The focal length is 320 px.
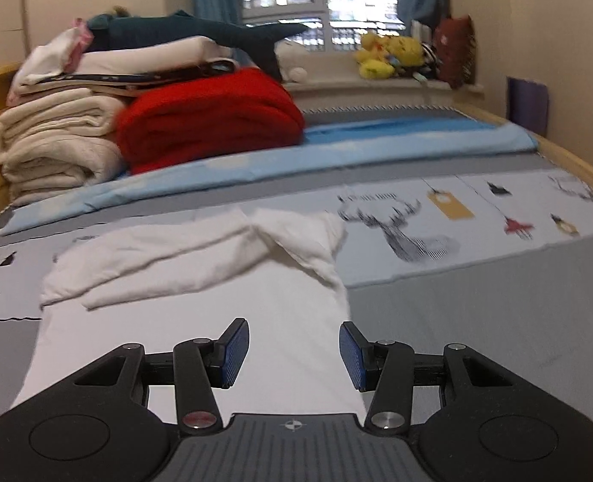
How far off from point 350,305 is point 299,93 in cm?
117.7

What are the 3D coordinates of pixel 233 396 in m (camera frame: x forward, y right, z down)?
(0.292, -0.064, 0.156)

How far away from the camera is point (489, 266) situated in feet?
1.368

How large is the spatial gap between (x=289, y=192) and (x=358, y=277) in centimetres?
31.4

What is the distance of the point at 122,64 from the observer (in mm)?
823

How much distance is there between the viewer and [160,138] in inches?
33.99

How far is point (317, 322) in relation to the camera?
1.216 ft

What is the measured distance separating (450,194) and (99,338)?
2.266ft

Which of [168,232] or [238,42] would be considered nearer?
[168,232]

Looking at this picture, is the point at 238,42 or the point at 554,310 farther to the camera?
the point at 238,42

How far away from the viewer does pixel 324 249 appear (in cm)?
47.8

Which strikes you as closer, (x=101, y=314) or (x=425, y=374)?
(x=425, y=374)

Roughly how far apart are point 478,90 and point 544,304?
4.541ft

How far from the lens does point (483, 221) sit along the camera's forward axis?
521 millimetres

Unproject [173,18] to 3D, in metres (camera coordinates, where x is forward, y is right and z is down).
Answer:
(0.867, -0.431, -0.793)

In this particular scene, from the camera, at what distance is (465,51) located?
3.834ft

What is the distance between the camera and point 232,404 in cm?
28.3

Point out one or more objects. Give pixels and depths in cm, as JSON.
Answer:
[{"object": "printed grey sheet", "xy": [490, 261], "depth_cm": 42.8}]
